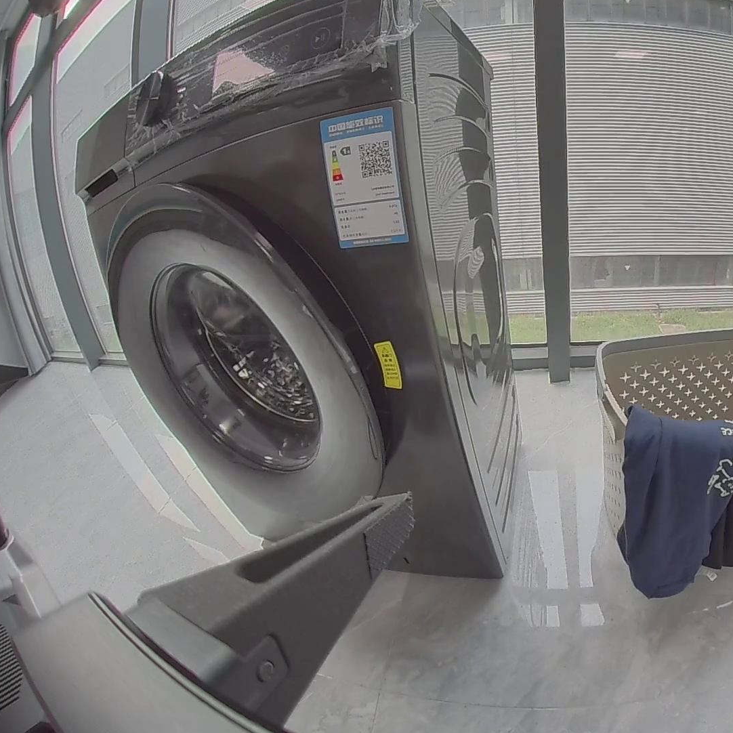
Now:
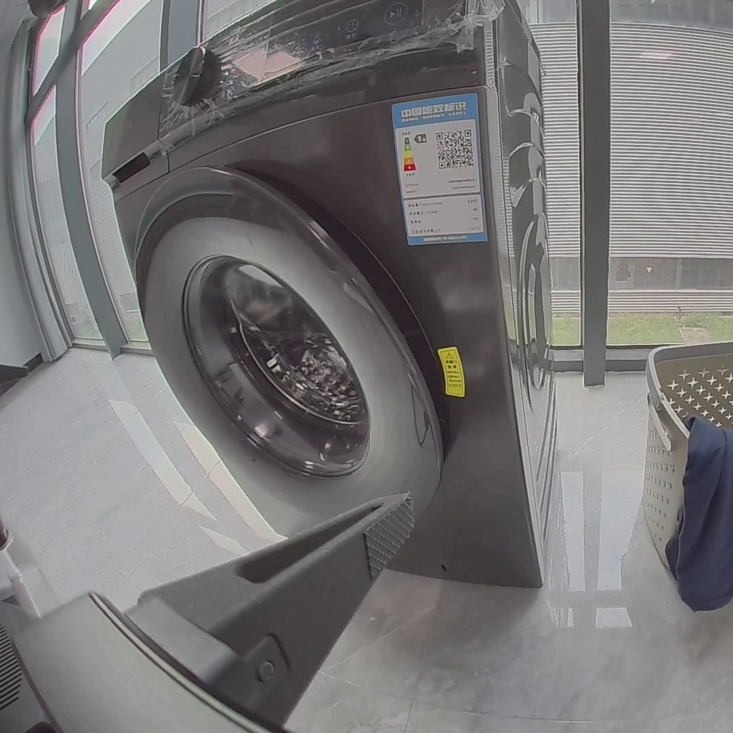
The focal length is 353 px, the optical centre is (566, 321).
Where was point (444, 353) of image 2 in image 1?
[380, 348]
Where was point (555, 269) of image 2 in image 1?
[519, 267]
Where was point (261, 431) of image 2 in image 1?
[224, 427]
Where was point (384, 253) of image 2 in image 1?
[323, 258]
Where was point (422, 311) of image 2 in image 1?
[359, 311]
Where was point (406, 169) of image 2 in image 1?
[334, 179]
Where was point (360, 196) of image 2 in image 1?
[298, 206]
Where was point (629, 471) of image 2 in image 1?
[592, 464]
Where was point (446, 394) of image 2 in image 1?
[385, 387]
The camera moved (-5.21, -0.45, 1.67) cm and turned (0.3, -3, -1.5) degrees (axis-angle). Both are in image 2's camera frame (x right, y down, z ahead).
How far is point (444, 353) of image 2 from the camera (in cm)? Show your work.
In image 1: (380, 348)
Lens distortion: too large to triangulate
Depth ≈ 30.9 cm
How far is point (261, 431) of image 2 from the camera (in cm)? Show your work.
In image 1: (224, 427)
Lens distortion: too large to triangulate
Depth ≈ 40.2 cm
